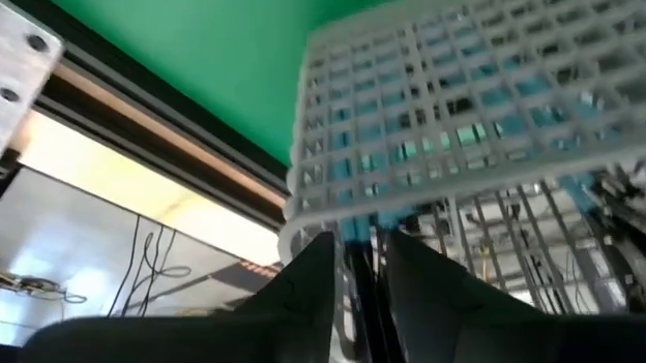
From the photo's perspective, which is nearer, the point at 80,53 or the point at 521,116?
the point at 521,116

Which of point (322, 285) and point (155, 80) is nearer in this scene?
point (322, 285)

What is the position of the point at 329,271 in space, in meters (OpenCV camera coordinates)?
(0.002, 0.021, 0.079)

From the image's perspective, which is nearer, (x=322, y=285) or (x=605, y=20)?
(x=322, y=285)

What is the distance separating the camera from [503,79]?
0.397ft

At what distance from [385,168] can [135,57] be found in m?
0.192

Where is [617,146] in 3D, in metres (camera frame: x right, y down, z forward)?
(0.081, -0.010, 0.091)

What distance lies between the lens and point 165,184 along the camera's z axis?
1.028 ft

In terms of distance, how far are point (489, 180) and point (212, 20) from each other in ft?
0.578

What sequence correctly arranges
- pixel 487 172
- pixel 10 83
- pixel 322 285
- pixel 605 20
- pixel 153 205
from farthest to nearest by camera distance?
pixel 153 205 → pixel 10 83 → pixel 605 20 → pixel 487 172 → pixel 322 285

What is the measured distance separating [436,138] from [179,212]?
0.316 metres

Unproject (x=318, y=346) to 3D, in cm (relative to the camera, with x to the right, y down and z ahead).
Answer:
(-0.1, 3.4, 6.9)

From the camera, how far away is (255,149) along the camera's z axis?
0.926 feet

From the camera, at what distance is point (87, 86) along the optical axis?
0.222 metres

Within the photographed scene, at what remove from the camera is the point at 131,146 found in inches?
10.49

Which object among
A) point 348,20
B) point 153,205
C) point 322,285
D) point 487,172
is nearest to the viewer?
point 322,285

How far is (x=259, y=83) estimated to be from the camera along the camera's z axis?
0.231 metres

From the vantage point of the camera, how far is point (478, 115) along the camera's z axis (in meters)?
0.114

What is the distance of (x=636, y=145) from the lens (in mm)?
90

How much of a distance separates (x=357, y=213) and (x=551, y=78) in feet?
0.270

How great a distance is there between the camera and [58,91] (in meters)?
0.231

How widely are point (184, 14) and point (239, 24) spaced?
0.031 metres

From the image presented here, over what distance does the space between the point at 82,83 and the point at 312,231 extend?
7.99 inches
